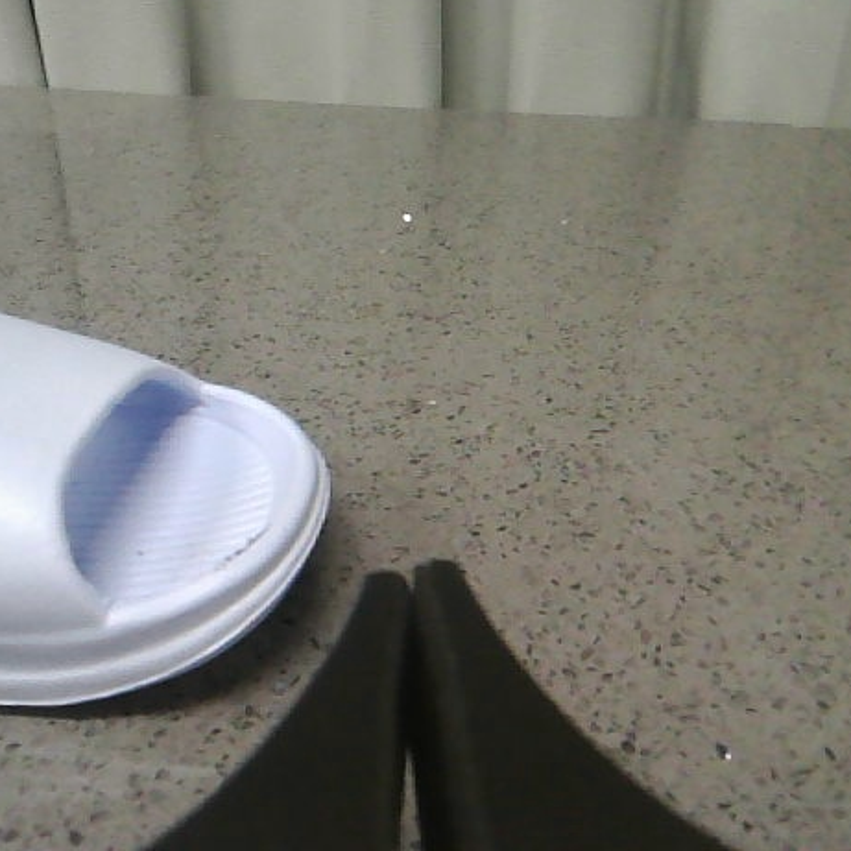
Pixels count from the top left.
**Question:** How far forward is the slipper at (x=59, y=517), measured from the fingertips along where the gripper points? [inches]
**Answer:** 2.1 inches

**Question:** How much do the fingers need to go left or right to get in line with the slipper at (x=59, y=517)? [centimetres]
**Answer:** left 6.6 centimetres

